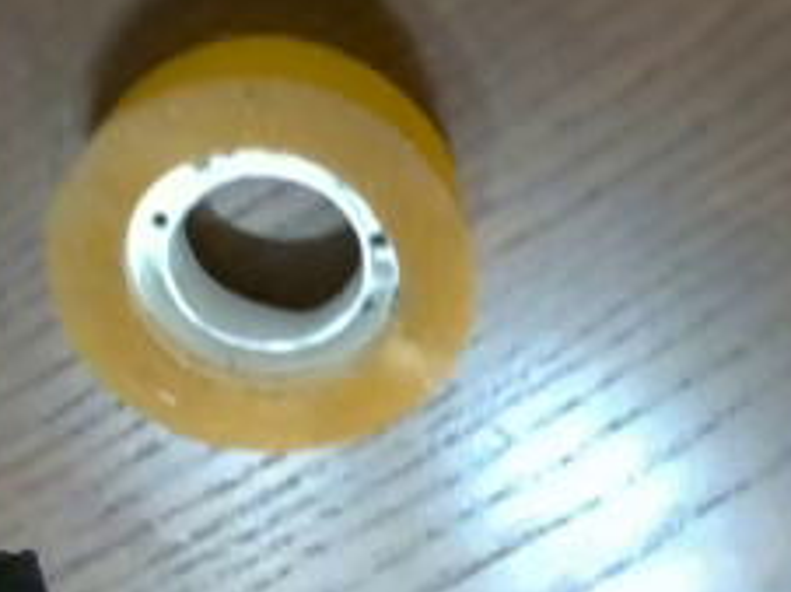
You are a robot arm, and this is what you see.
**Question:** What gripper opening do I need for the yellow tape roll? Reply in plain English.
**Answer:** My estimate is 5.4 centimetres.

**Question:** The yellow tape roll — depth? Reply in plain English.
**Answer:** About 15.7 centimetres from the camera.

